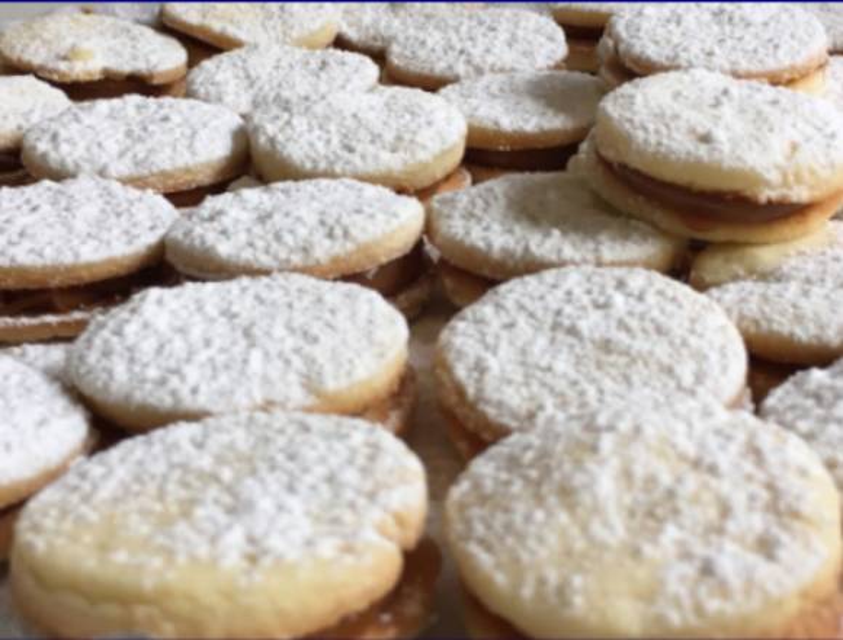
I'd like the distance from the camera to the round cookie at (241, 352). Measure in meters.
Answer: 0.313 metres
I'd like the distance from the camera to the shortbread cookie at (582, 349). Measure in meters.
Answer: 0.316 metres
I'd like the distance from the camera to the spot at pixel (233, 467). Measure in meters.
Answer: 0.281 metres
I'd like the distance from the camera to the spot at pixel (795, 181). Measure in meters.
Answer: 0.343 metres
